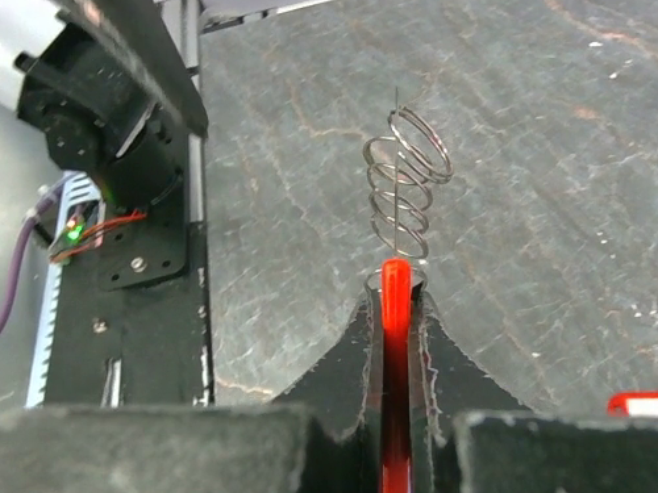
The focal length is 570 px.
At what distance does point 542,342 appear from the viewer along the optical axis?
1.175ft

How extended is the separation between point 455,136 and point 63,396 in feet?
1.166

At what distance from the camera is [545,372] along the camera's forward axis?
0.346m

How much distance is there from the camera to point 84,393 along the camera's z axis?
1.358 ft

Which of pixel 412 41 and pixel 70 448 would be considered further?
pixel 412 41

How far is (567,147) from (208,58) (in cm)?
38.5

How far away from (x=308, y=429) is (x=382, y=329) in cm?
7.9

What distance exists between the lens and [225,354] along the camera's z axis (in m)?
0.410

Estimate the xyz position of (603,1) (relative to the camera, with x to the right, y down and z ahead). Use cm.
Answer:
(27.7, -24.8, 53.8)

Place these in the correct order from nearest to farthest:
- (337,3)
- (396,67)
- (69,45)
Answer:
(69,45) → (396,67) → (337,3)

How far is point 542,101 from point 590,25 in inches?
4.67

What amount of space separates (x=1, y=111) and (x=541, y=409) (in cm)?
60.5

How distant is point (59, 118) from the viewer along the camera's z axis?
1.287 ft

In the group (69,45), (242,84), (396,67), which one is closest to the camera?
(69,45)

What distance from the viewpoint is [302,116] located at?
21.10 inches

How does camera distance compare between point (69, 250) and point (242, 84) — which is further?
point (242, 84)

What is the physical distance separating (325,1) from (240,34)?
0.334ft

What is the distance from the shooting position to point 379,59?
55.9cm

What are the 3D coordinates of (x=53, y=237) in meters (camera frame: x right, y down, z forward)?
(-0.230, -0.008, 0.514)

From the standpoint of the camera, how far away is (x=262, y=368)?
39.6cm

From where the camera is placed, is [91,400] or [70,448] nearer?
[70,448]

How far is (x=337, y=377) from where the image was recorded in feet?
0.294

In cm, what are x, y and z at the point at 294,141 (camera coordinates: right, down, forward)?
(-2.9, -9.5, 51.8)
